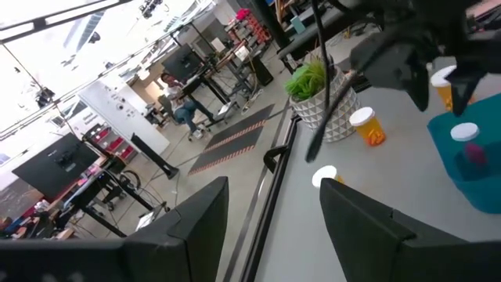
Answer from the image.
Q1. If the goal is to move the gripper away from the white cap at (465, 131), is the correct sideways direction left or right?
A1. Left

Q2. To get to the white patterned pot at (310, 108), must the white cap at (465, 131) move right or left in the picture?
A2. Left

Q3. The white cap at (465, 131) stays put; to reach it, must the white patterned pot at (310, 108) move farther from the camera or closer to it?
A3. Closer

